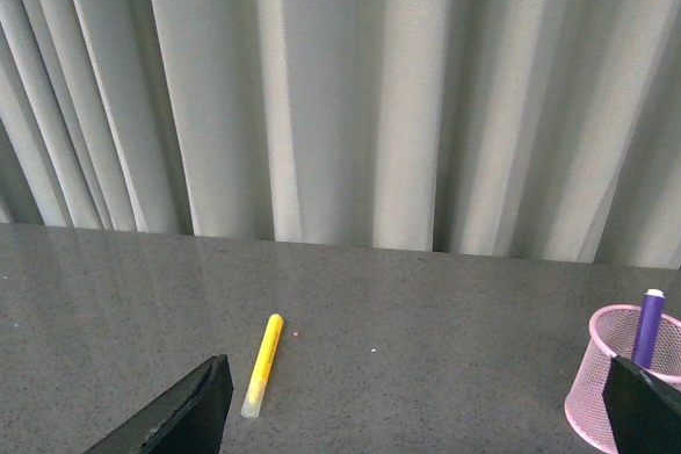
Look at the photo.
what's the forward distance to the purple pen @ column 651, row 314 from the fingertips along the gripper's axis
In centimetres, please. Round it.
Looking down the gripper's axis, the fingertips are behind the purple pen @ column 651, row 314 by 23 cm.
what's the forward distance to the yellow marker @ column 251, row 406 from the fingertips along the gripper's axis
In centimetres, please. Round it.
Looking down the gripper's axis, the fingertips are behind the yellow marker @ column 251, row 406 by 22 cm.
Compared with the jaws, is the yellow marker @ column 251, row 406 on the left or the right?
Relative to the gripper, the yellow marker @ column 251, row 406 is on the left.
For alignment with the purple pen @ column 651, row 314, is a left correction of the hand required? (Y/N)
N
